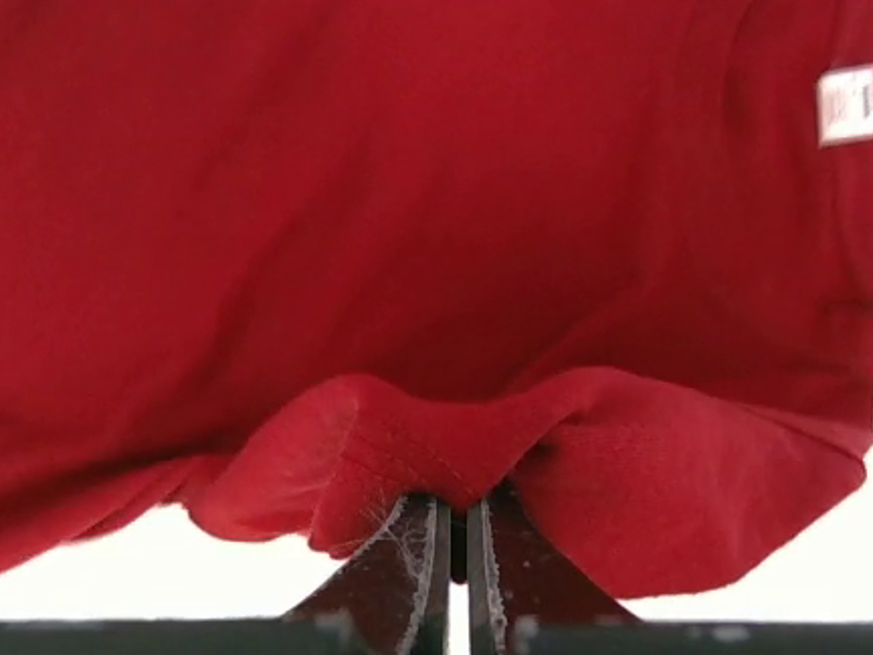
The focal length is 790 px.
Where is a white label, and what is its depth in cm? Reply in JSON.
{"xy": [845, 91], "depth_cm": 32.0}
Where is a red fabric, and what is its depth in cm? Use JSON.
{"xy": [275, 207], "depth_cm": 31.1}
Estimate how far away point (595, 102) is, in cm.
31.5
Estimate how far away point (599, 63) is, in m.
0.313
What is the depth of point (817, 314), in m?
0.337
